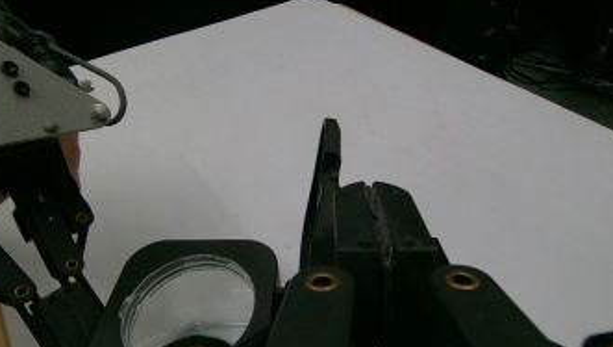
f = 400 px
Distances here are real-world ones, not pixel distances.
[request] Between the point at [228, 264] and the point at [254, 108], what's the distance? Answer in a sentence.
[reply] The actual distance between the point at [228, 264] and the point at [254, 108] is close to 26.3cm.
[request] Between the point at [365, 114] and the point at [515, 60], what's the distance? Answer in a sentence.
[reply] The actual distance between the point at [365, 114] and the point at [515, 60] is close to 175.2cm.
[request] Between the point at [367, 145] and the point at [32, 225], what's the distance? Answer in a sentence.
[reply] The actual distance between the point at [367, 145] and the point at [32, 225] is close to 26.8cm.
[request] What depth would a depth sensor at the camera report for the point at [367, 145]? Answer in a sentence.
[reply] As far as I can tell, the point at [367, 145] is 37.8cm from the camera.
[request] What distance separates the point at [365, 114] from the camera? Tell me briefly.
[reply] The point at [365, 114] appears at a camera distance of 41.5cm.
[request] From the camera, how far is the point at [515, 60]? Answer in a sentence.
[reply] As far as I can tell, the point at [515, 60] is 183.1cm from the camera.
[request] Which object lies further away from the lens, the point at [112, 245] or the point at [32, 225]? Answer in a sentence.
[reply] Between the point at [112, 245] and the point at [32, 225], the greater distance from the camera belongs to the point at [112, 245].
